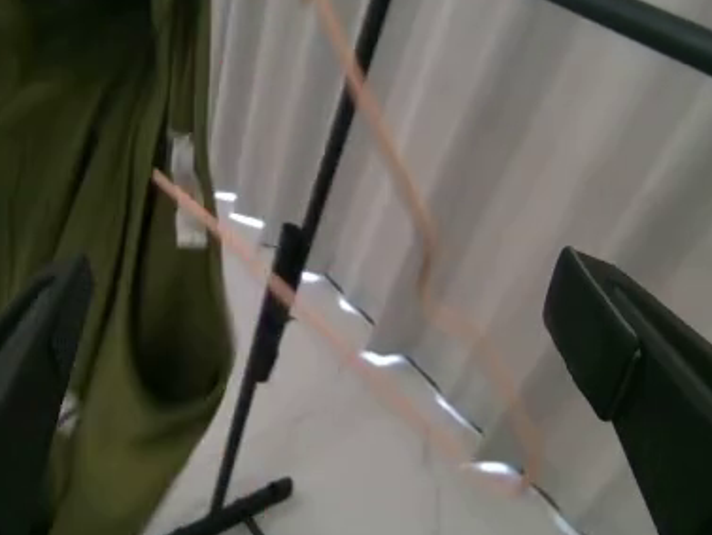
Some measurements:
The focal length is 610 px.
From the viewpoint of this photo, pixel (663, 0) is 1.1 m away.
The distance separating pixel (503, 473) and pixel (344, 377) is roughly 0.5 m.
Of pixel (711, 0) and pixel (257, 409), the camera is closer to pixel (711, 0).
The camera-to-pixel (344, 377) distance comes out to 1.7 m.
